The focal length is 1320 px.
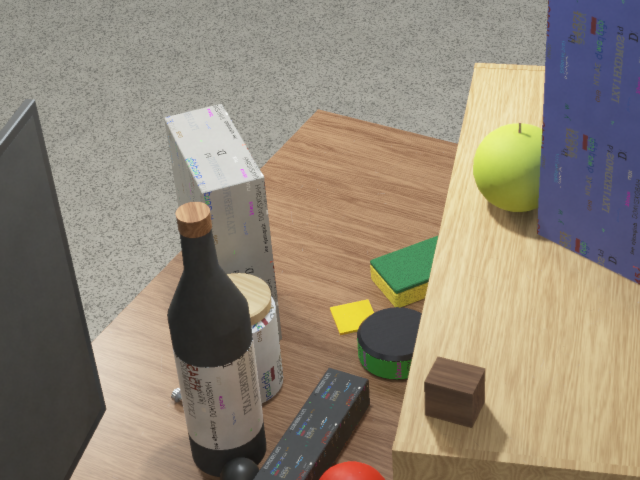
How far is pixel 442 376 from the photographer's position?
0.899 meters

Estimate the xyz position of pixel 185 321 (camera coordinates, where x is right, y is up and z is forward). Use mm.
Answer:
(-122, -74, 1195)

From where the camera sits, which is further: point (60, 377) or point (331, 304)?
point (331, 304)

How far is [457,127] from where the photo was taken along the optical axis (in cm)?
318.9

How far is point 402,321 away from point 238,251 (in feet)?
0.643

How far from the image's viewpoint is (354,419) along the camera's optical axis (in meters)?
1.341

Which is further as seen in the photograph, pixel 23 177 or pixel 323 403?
pixel 323 403

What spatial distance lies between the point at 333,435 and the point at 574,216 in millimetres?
389

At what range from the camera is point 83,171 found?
10.312ft

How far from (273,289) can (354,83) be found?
2.018 m

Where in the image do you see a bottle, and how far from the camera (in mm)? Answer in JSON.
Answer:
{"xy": [214, 352], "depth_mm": 1205}

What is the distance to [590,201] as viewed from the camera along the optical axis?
3.290 ft

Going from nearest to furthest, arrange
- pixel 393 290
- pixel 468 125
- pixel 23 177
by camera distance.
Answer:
pixel 23 177
pixel 468 125
pixel 393 290

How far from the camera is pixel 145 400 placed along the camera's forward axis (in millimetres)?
1401

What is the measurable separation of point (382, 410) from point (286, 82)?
2.122 metres

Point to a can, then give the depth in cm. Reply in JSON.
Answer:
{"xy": [388, 342], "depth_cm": 139.6}

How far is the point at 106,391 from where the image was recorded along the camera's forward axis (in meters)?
1.416

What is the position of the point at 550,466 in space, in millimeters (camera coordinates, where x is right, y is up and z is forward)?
(152, -149, 872)

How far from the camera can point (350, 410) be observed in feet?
4.342
